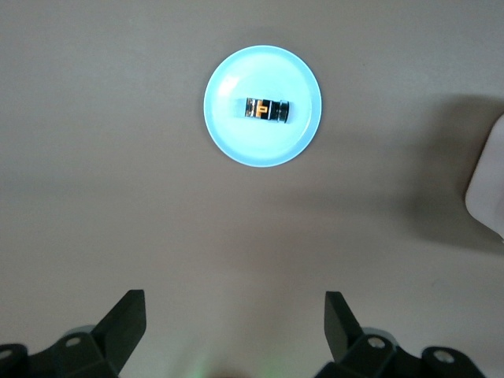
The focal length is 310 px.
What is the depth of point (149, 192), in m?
0.543
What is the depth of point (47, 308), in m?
0.619
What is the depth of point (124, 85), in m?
0.494
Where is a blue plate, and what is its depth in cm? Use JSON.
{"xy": [268, 72], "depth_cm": 47.6}
